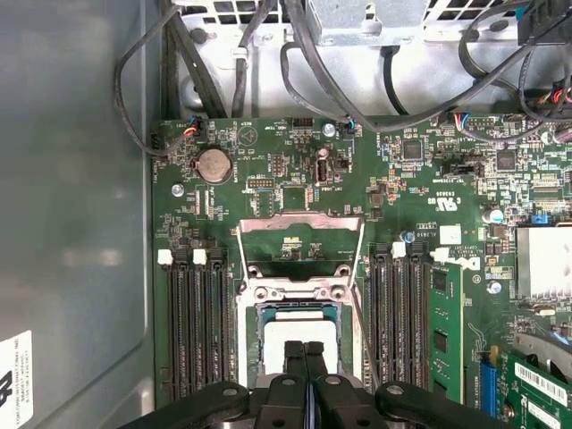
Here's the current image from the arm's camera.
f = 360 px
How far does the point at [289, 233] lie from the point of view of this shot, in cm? 22.0 centimeters
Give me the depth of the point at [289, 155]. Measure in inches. 8.7 inches
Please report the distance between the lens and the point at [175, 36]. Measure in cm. 22.6 centimeters
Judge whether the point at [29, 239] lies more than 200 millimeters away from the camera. No
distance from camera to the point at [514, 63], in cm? 20.0 centimeters
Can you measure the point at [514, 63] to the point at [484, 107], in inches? 1.4 inches
